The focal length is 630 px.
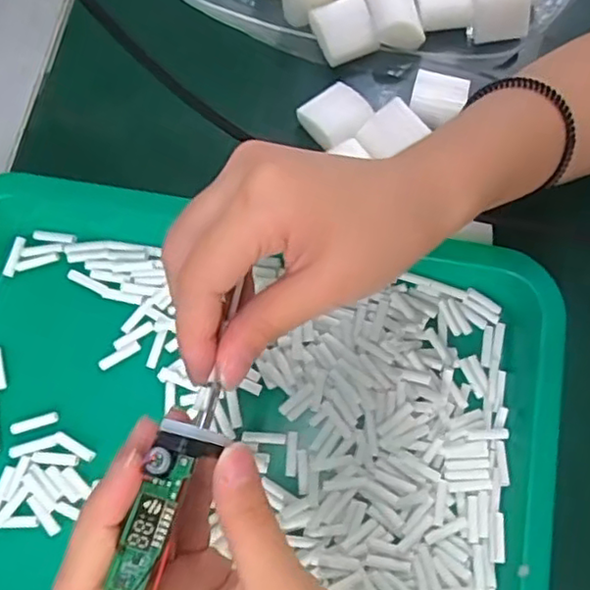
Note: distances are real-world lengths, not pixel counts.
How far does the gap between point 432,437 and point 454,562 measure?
0.198 ft

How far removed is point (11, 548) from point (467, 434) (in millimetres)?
234

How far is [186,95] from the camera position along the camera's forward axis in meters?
0.310

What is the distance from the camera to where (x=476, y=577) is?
0.992ft

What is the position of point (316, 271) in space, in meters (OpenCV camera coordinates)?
(0.008, -0.008, 0.223)

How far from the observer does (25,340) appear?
36.2 cm

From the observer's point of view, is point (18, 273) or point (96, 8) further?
point (18, 273)

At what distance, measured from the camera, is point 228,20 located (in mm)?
390

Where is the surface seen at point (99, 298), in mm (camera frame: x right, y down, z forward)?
(-106, 1, 363)

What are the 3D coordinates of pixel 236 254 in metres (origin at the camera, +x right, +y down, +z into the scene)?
(-0.018, -0.013, 0.208)

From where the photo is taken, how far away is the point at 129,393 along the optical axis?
0.349m

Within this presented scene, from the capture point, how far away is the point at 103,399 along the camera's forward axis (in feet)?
1.147

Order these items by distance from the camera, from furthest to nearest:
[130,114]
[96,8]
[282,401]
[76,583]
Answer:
[130,114]
[282,401]
[96,8]
[76,583]

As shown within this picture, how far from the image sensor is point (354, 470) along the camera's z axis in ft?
1.055

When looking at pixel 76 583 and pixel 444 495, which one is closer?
pixel 76 583

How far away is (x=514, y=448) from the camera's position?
1.051ft

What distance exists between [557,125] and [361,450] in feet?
0.607

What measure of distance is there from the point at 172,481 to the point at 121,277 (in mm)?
183

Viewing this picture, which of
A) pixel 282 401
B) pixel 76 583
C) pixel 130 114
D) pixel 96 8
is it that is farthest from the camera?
pixel 130 114

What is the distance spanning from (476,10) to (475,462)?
0.891 feet

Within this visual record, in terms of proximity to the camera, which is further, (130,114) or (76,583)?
(130,114)

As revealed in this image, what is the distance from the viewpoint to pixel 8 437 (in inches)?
13.68

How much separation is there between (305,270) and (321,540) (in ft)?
0.528
